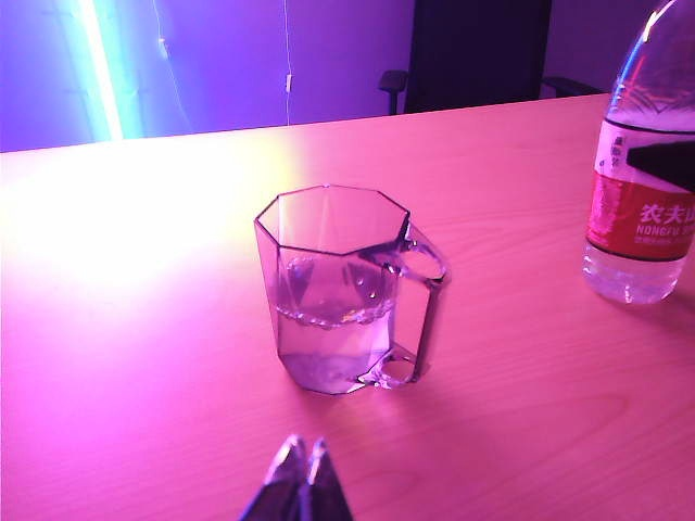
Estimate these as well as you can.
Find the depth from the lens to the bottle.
It's about 332 millimeters away.

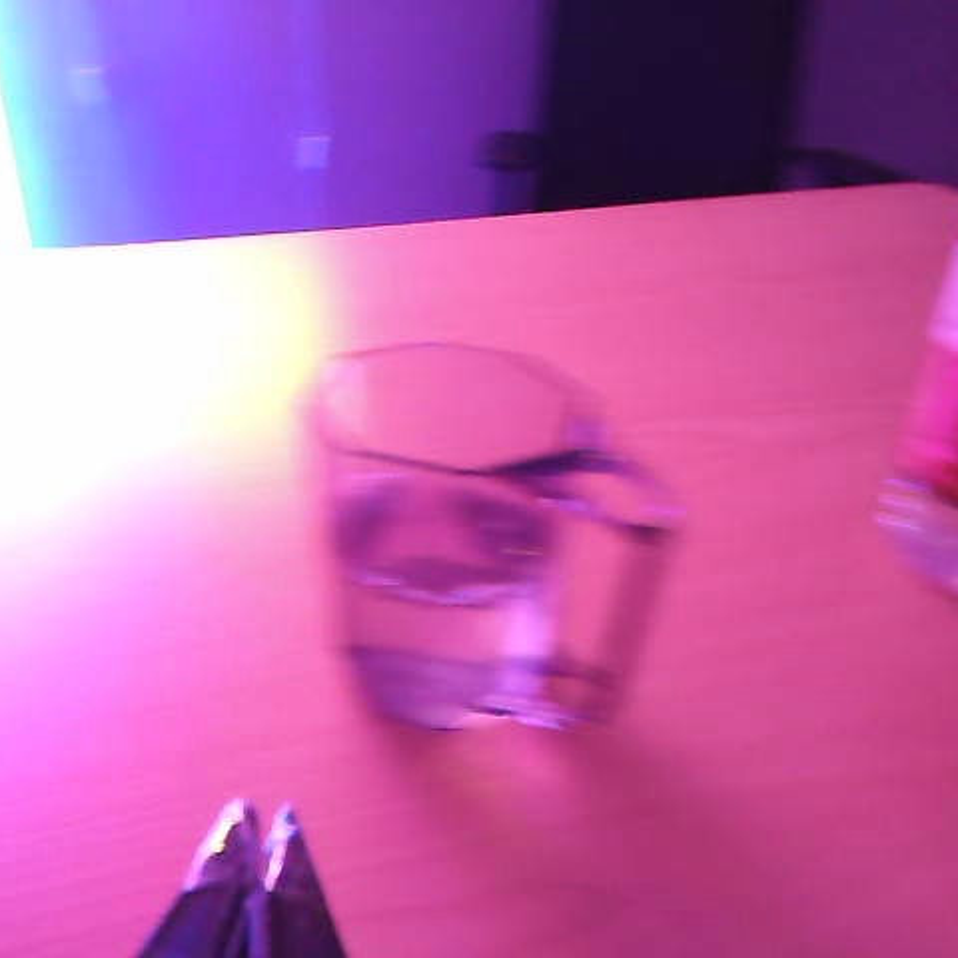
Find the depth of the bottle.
It's about 404 millimeters away.

